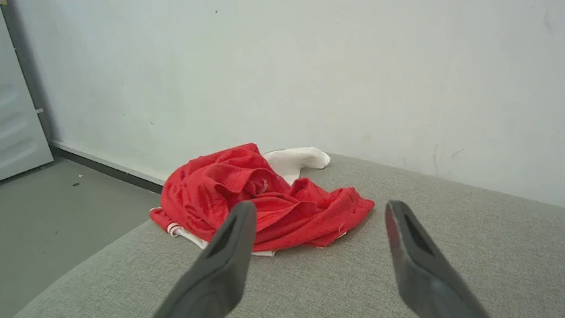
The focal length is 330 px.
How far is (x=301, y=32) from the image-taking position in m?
0.661

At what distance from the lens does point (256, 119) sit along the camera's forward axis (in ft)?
2.697

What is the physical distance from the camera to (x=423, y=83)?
0.564 meters

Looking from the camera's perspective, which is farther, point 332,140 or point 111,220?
point 111,220

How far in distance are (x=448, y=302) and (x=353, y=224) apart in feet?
0.925

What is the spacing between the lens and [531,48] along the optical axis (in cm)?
45.0

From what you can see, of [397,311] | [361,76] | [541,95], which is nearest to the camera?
[397,311]

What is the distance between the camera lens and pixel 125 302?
12.33 inches

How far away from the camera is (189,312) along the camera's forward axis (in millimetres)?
69

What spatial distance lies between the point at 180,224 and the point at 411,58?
1.494 feet

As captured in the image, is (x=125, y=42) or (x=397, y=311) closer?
(x=397, y=311)

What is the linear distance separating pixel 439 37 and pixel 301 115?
0.326 meters

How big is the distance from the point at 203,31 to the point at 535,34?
66.9 centimetres

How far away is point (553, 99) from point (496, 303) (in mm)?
388

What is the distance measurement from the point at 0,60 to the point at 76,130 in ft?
1.024

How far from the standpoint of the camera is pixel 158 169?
115.9cm

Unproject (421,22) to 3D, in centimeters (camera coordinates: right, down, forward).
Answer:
(23.0, -22.8, 52.6)

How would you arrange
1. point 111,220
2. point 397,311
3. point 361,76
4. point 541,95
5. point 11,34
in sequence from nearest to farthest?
1. point 397,311
2. point 541,95
3. point 361,76
4. point 111,220
5. point 11,34

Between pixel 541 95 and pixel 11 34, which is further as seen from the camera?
pixel 11 34

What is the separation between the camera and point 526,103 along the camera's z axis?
1.577ft

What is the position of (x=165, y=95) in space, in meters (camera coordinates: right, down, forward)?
(-0.319, -0.174, 0.975)

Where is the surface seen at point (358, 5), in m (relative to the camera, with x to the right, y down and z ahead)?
(0.133, -0.272, 0.576)

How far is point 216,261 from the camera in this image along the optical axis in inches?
3.20
